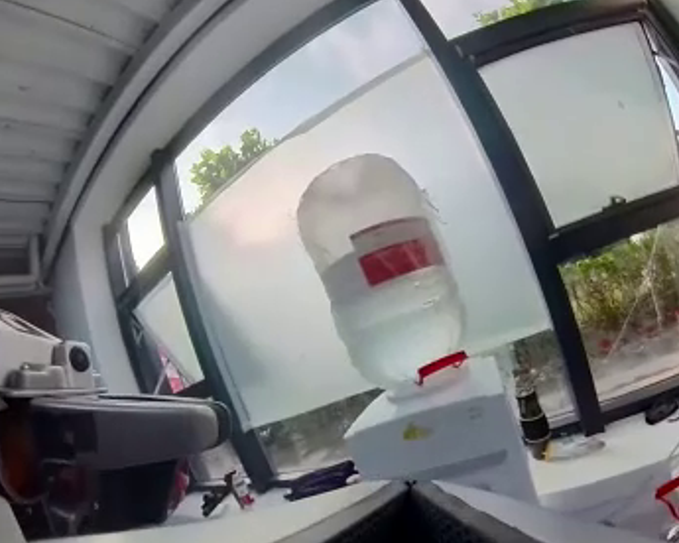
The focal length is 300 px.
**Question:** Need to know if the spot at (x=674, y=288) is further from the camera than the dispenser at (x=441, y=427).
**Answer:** Yes

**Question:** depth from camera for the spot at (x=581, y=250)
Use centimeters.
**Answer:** Approximately 78.1 cm

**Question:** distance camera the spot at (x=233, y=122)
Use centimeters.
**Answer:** Approximately 167.8 cm

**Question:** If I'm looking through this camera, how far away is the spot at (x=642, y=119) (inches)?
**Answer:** Approximately 29.9 in

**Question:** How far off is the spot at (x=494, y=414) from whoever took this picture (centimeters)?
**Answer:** Approximately 37.8 cm

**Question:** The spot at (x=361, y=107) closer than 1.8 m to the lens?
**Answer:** Yes

